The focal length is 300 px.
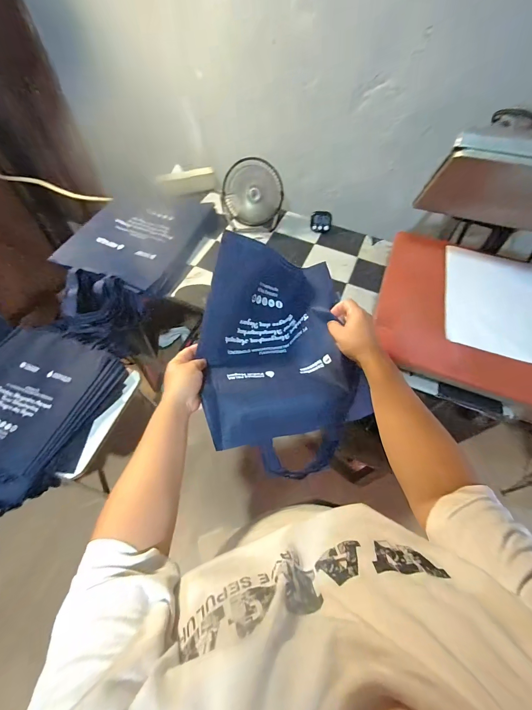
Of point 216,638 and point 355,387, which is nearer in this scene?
point 216,638

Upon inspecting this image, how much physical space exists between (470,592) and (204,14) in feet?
4.121

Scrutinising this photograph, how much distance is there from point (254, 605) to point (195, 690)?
0.072 m

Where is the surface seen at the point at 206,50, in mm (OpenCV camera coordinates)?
(-169, -872, 851)

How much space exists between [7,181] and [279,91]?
99.7cm

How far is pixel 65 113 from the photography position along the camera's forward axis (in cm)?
111.0

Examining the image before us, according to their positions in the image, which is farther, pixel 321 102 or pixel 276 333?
pixel 321 102

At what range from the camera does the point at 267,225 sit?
95.4 centimetres

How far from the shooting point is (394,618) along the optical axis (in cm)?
19.6

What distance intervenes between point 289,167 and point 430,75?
0.438 metres

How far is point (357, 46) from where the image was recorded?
30.03 inches

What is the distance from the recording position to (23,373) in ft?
3.102

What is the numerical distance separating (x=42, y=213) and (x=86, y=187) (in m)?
0.224

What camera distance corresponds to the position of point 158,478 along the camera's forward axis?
0.360m

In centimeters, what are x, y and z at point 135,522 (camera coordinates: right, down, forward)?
(-13.9, 17.8, 31.6)

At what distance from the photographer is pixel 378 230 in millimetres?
1015

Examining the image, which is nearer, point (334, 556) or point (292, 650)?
point (292, 650)

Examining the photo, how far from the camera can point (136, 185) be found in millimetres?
1059

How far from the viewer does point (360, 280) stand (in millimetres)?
923

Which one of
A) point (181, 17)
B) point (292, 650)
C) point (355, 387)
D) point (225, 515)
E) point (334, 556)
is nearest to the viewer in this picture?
point (292, 650)

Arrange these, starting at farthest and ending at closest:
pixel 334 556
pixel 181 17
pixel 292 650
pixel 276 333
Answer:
1. pixel 181 17
2. pixel 276 333
3. pixel 334 556
4. pixel 292 650

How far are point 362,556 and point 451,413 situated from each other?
0.652m

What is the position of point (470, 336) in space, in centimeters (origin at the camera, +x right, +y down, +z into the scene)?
(46.3, -4.2, 67.1)
